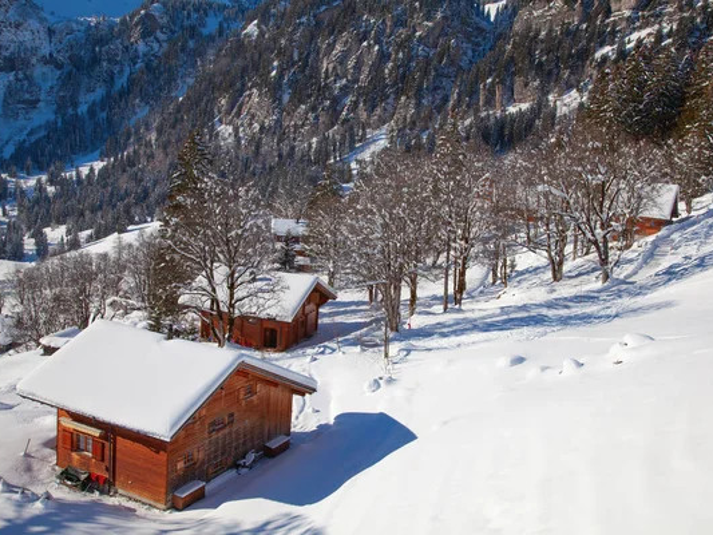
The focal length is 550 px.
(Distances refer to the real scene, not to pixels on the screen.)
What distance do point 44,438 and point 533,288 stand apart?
24482 millimetres

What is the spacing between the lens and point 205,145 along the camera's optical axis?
131 feet

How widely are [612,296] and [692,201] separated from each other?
2825 centimetres

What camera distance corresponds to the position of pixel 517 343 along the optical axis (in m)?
20.9

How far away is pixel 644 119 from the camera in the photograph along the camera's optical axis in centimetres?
5461

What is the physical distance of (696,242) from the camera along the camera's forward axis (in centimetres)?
3349

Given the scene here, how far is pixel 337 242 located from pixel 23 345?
31.2 m

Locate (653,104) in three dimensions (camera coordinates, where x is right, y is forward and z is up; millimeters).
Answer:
(30067, 54552, 16457)

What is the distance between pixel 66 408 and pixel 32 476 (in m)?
2.82

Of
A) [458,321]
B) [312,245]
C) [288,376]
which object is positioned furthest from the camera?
[312,245]

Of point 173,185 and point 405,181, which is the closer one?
point 405,181

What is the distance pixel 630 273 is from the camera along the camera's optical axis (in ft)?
101

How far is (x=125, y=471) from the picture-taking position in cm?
1570

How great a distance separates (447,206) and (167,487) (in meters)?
21.4

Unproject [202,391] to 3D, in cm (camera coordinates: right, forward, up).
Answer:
(-418, 1496, -336)

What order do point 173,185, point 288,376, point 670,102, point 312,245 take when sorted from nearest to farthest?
point 288,376, point 173,185, point 312,245, point 670,102

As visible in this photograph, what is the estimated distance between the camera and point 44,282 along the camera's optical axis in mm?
54688

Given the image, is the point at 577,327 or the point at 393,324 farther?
the point at 393,324

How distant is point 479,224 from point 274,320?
13.5 meters

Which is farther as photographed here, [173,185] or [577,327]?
[173,185]

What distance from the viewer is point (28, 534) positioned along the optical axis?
11627 millimetres

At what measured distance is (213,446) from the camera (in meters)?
16.3

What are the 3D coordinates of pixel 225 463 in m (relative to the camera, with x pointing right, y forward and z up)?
(-4.01, 16.86, -6.01)
